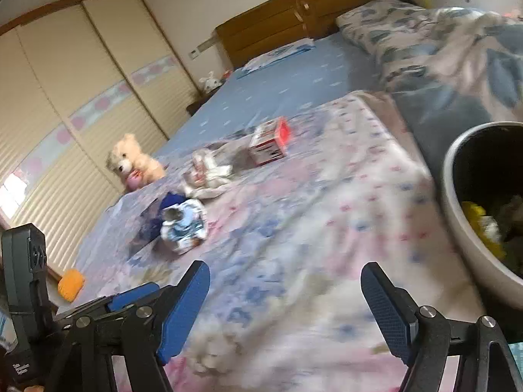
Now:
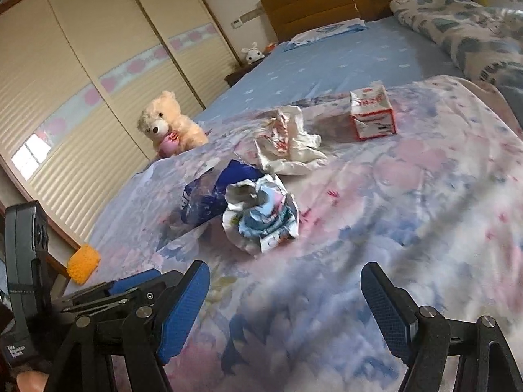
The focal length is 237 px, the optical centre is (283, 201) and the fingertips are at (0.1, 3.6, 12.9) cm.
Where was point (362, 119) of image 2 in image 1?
[256, 150]
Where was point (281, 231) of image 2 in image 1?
[192, 235]
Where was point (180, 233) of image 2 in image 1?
[140, 247]
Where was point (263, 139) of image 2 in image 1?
[186, 176]
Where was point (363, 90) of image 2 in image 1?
[268, 122]
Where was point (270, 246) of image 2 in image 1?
[188, 246]
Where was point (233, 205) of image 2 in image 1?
[168, 222]
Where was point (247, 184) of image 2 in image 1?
[173, 207]
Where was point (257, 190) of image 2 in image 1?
[179, 210]
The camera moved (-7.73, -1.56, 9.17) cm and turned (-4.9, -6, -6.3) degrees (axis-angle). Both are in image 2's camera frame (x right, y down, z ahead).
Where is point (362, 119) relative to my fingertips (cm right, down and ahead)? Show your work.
Match in image 1: (256, 150)
Lens distortion: too large to triangulate
Estimated depth ≈ 23.2 cm
Right of the camera ≈ 8.3 cm
Down from the camera ≈ -8.7 cm
From the fingertips = (right, down, depth) - fingertips = (8.3, -8.7, 23.2) - (0.1, 3.6, 12.9) = (8.2, -12.3, 10.3) cm
Between the fingers? no
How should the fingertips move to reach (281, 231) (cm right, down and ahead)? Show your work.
Match in image 1: (192, 235)
Lens distortion: too large to triangulate
Estimated depth ≈ 17.5 cm
Right of the camera = (x - centre x) × depth / focal length = (281 - 283) × 17.5 / 237 = -0.1 cm
Down from the camera = (y - centre y) × depth / focal length = (231 - 201) × 17.5 / 237 = 2.2 cm
From the fingertips = (right, down, depth) - fingertips = (-0.1, 2.2, 17.5) - (0.1, 3.6, 12.9) = (-0.2, -1.4, 4.6) cm
Between the fingers? no
